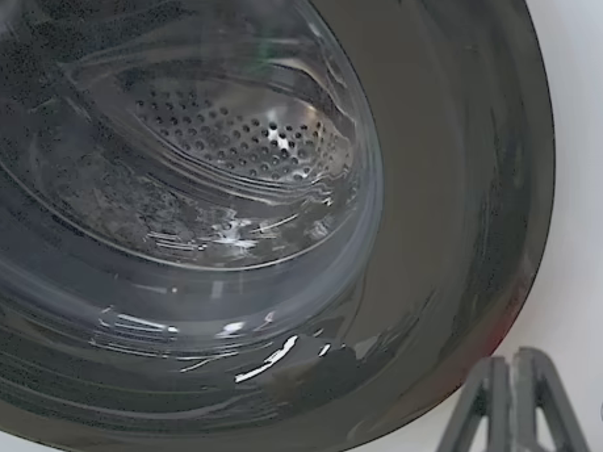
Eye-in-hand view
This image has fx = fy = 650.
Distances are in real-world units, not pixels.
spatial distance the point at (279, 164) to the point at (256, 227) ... 5.1 centimetres
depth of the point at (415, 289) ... 41.0 centimetres
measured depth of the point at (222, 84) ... 43.9 centimetres
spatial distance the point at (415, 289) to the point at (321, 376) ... 10.7 centimetres
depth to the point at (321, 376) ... 47.3 centimetres
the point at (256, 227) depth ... 48.1 centimetres
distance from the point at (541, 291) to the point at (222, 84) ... 24.6 centimetres
